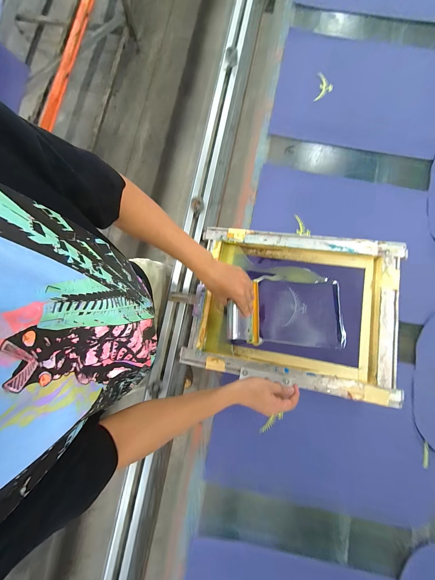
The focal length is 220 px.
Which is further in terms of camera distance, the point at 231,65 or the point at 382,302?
the point at 231,65

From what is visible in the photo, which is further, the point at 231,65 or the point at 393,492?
the point at 231,65

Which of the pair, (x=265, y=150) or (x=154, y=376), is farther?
(x=265, y=150)

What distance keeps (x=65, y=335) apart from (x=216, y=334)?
0.376 metres

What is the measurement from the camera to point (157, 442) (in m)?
0.370

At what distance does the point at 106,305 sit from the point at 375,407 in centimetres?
71.3

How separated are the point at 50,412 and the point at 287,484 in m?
0.532

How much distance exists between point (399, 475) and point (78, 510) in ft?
2.147

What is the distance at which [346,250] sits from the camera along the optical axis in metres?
0.545

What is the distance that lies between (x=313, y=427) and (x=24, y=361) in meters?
0.643

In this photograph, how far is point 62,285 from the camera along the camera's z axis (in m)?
0.227

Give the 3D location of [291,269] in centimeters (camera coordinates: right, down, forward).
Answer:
(19.9, -5.6, 58.3)

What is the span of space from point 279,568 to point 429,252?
3.829ft

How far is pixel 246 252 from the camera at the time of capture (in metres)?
0.617

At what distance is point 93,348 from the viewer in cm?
30.4

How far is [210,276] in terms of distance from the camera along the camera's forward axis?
0.434 m

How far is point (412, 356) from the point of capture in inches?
23.00

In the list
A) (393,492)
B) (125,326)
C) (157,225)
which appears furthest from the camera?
(393,492)

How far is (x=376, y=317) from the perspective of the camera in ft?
1.708

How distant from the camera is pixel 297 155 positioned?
0.669 m

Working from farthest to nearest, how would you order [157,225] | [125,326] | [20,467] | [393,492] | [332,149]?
[332,149], [393,492], [157,225], [125,326], [20,467]

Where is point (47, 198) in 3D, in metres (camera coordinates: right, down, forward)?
(-0.174, -0.093, 0.221)

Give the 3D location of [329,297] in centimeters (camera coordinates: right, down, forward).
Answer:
(28.8, 2.0, 55.5)
